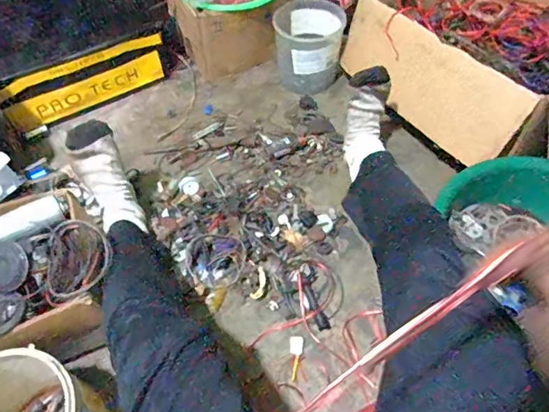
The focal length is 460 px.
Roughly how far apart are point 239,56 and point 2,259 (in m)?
0.720

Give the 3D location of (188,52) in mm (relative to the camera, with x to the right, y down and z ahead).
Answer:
(-224, -402, 1197)

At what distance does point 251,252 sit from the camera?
864 mm

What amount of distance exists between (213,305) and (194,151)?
373 millimetres

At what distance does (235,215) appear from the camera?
0.907 m

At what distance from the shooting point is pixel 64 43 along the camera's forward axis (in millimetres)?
1008

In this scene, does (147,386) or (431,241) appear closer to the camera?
(147,386)

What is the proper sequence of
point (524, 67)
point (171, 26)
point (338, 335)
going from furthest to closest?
point (171, 26), point (524, 67), point (338, 335)

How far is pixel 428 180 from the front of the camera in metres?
1.029

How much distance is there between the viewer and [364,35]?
1056 millimetres

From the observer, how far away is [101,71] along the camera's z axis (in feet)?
3.533

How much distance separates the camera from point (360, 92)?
866mm

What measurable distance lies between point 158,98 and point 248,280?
524mm

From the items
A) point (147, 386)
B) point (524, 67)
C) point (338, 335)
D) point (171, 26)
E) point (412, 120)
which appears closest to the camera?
point (147, 386)

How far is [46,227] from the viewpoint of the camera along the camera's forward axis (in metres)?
0.681

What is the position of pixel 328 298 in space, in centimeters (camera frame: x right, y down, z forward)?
(9.8, 16.9, 84.7)

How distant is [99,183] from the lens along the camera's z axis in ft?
2.734

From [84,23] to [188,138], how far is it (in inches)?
13.67

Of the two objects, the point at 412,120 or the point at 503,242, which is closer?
the point at 503,242

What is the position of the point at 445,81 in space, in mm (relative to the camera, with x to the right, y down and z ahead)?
(346, -251, 935)

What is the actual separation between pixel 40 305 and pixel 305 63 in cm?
75.2

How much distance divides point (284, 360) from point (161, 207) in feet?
1.304
